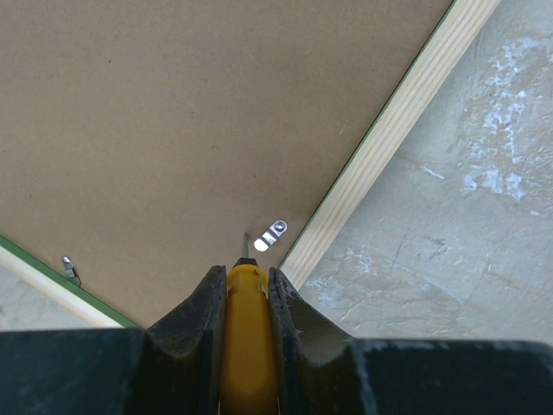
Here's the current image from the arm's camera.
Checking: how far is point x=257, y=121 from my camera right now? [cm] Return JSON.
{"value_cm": 19.7}
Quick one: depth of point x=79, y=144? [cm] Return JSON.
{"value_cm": 21.9}
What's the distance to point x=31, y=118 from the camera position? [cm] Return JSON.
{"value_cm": 22.0}
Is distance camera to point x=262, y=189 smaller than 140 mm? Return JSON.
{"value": false}
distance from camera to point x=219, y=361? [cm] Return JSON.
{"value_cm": 8.9}
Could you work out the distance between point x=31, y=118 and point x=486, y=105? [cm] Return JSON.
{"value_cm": 25.3}
